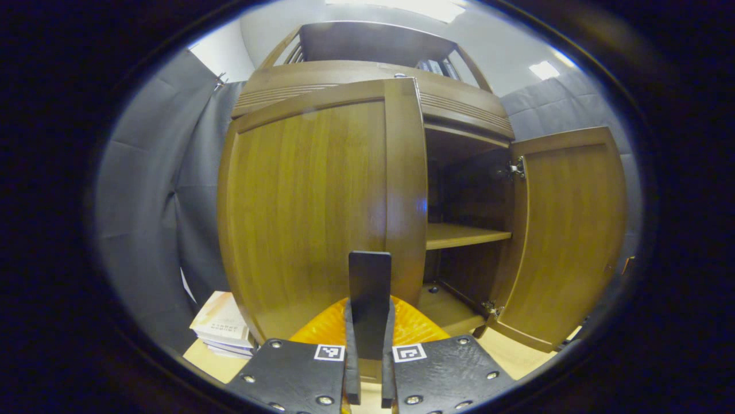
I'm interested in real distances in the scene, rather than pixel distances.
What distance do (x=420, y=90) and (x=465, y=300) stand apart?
2.136 feet

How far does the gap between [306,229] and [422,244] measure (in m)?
0.114

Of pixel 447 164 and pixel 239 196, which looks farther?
pixel 447 164

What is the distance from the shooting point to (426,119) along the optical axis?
0.295m

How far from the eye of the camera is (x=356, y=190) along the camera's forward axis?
172 millimetres

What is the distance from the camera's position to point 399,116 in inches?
6.32

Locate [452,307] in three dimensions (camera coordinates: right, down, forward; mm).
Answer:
(263, 339, 439)

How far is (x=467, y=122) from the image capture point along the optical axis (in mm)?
297

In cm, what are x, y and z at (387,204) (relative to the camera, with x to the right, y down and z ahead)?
(2.0, -0.5, 16.5)

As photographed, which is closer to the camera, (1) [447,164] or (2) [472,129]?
(2) [472,129]

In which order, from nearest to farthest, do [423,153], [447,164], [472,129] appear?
[423,153] → [472,129] → [447,164]

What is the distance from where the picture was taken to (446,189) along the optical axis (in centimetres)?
63.8

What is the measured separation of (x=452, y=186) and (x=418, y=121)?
513 millimetres

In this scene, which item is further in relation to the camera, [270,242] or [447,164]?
[447,164]

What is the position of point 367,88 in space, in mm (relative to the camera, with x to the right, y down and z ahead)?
(2, -155, 165)

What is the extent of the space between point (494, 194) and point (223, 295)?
97.6cm

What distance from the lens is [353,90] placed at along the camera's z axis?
0.167 meters

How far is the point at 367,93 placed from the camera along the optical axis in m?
0.165

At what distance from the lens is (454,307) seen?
0.437 meters

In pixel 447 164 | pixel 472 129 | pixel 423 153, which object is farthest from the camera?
pixel 447 164

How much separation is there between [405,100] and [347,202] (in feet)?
0.447

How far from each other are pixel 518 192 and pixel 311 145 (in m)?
0.429

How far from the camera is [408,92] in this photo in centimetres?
15.9
